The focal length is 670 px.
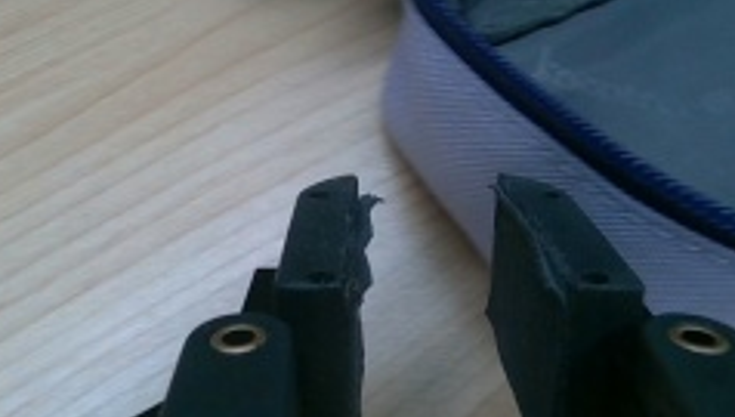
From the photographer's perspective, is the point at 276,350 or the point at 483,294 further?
the point at 483,294

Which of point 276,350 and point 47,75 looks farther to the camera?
point 47,75

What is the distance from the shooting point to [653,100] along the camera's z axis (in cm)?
15.5

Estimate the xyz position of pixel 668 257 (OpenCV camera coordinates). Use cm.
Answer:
(4.0, 0.7, 9.0)

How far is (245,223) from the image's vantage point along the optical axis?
14.7 centimetres

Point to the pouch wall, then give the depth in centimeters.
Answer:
(572,186), 9.1 centimeters

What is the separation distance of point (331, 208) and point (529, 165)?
0.094 feet

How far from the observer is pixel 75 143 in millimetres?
158

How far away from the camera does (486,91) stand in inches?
3.78

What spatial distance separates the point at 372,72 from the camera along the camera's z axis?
16.9 cm

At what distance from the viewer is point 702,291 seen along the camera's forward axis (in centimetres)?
9.2

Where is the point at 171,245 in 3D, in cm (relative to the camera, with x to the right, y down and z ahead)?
(-4.2, 0.8, 14.5)

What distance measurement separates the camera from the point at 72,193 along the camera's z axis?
15.1 centimetres

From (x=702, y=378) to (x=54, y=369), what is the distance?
116 millimetres

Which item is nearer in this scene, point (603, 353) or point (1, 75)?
point (603, 353)

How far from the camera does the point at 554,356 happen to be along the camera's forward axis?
7.5 cm

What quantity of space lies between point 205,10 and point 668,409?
15.5 cm

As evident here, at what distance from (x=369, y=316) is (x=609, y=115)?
7.1cm
